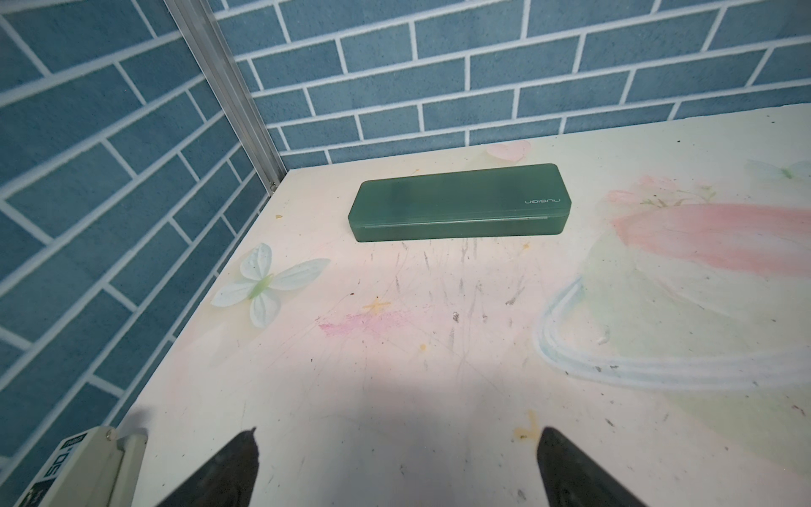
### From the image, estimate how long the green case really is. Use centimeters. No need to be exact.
roughly 20 centimeters

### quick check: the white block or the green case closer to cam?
the white block

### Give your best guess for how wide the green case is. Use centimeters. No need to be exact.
roughly 7 centimeters

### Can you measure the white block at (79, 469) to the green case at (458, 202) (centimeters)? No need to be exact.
roughly 31 centimeters

